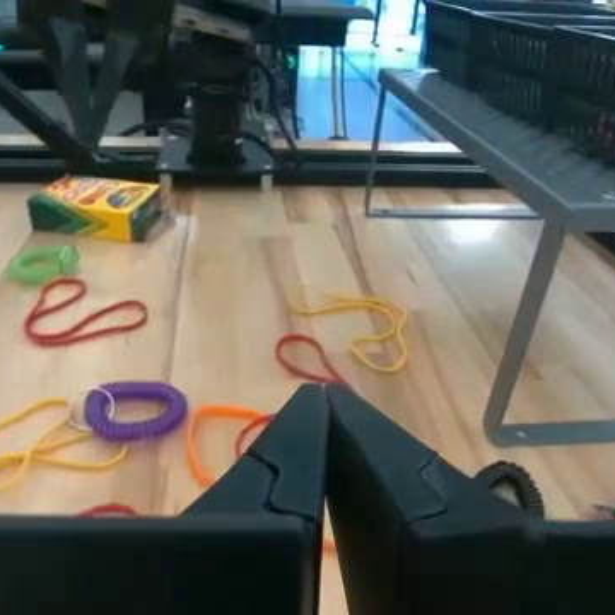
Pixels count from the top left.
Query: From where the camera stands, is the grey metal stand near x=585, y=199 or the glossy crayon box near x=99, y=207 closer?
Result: grey metal stand
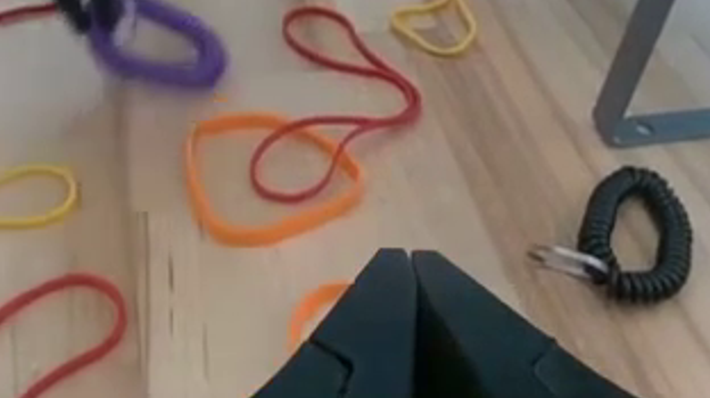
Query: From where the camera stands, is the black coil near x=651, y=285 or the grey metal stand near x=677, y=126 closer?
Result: black coil
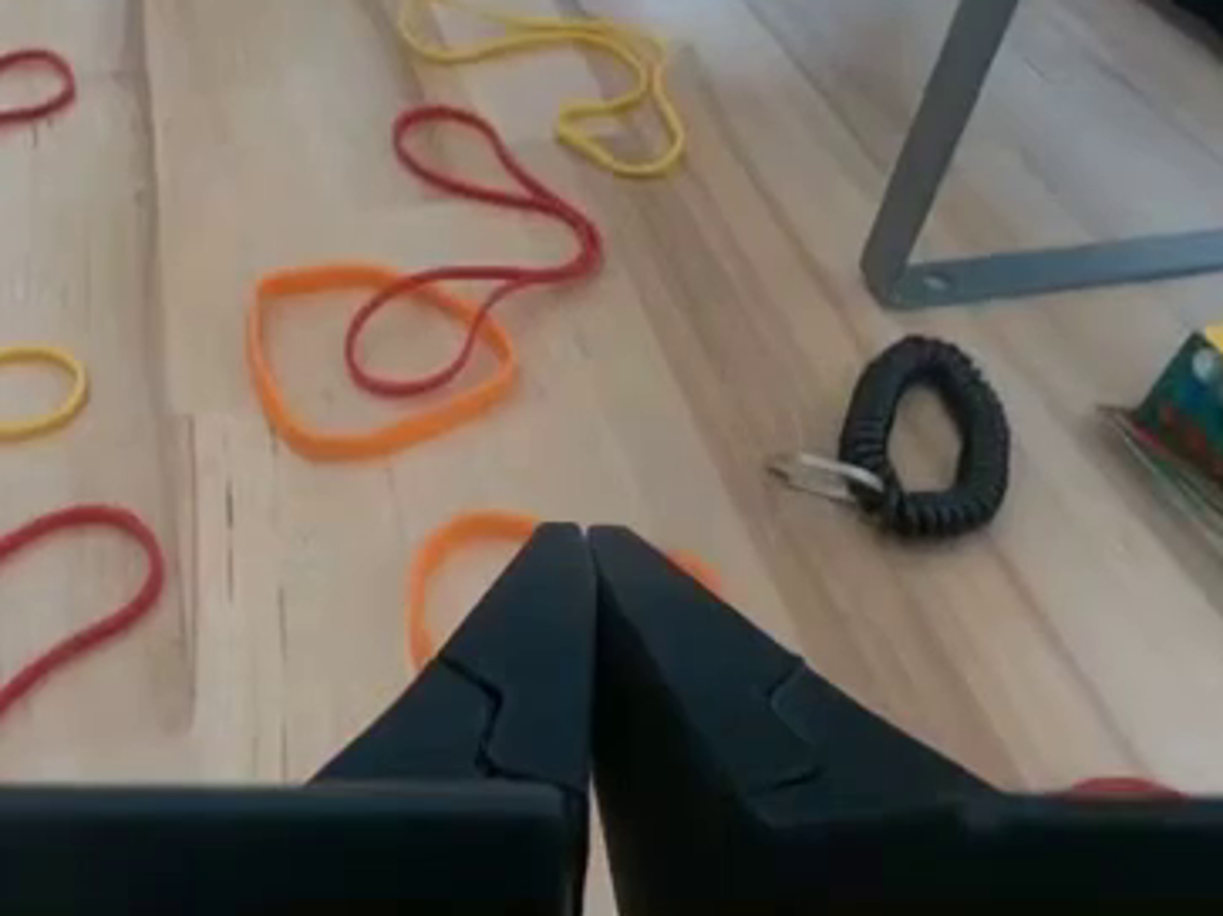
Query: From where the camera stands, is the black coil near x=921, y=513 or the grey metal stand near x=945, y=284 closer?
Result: black coil
